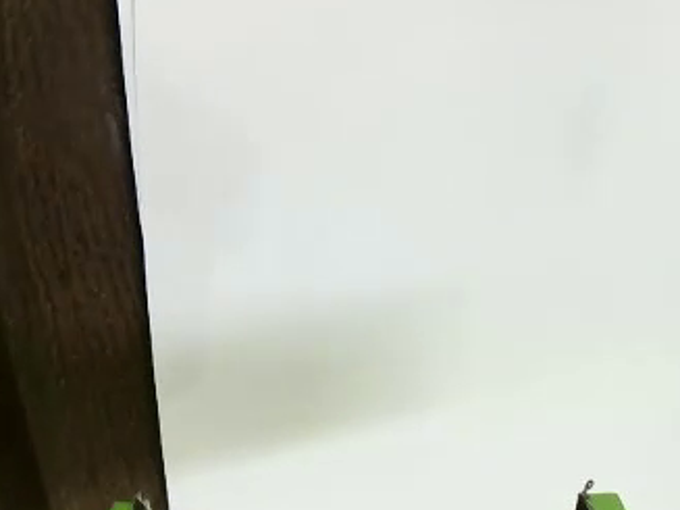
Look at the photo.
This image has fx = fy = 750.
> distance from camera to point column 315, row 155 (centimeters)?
Approximately 16.8 centimeters.
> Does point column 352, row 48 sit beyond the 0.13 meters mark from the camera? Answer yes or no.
yes
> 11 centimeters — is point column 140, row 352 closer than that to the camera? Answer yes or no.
no
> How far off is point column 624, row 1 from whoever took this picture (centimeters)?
18.8 centimeters, roughly.
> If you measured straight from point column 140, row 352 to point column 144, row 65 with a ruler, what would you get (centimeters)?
It comes to 6.4 centimeters.
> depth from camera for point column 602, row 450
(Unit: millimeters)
Around 238 millimeters.
